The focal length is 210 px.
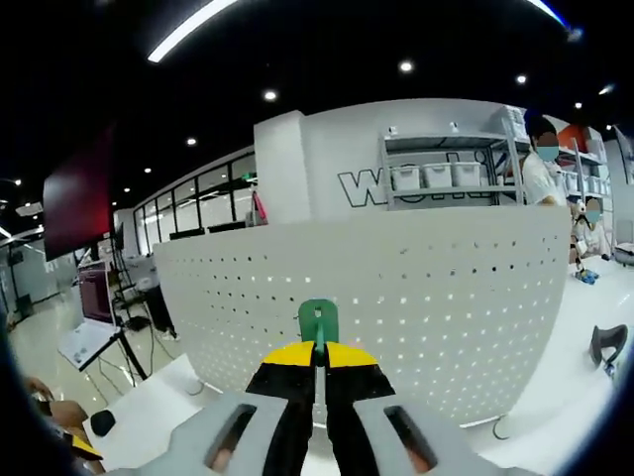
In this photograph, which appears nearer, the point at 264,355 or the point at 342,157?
the point at 264,355

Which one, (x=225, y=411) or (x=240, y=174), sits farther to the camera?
(x=240, y=174)

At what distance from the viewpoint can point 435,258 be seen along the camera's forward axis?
18.4 cm

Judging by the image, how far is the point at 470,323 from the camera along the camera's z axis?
17.9 centimetres

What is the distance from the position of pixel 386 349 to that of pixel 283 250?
6.67 inches

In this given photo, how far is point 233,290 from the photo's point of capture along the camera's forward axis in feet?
0.907

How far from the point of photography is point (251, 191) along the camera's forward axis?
3539 mm

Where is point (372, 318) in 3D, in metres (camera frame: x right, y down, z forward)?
(0.058, 0.081, 0.216)

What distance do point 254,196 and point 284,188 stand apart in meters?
0.418

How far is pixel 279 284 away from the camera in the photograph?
9.72 inches

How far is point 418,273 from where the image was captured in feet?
0.630

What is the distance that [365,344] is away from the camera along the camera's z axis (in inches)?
8.88

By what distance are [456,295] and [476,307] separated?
0.034 metres

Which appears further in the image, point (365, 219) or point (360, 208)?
point (360, 208)

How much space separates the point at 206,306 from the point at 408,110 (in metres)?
2.936

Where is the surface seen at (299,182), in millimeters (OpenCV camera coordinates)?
(-254, -764, 2499)

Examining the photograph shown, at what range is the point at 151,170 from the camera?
131.55 inches
